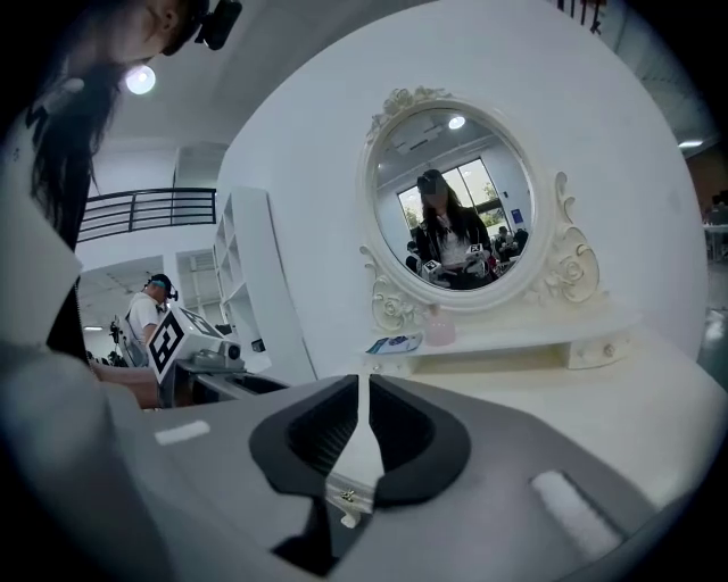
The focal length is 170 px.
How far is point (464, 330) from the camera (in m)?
0.422
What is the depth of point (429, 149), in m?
0.412
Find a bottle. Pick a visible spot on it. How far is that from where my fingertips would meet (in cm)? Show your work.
Where the fingertips would meet: at (353, 369), depth ≈ 10.7 cm
Bottle: at (439, 326), depth ≈ 39.4 cm
Forward = object depth − fingertip depth = 39.4 − 10.7 = 28.7 cm
Right of the fingertips ≈ 18.9 cm
Down from the fingertips ≈ 4.1 cm
Total distance = √(forward² + right² + down²) = √(28.7² + 18.9² + 4.1²) = 34.6 cm
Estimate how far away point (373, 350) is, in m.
0.474
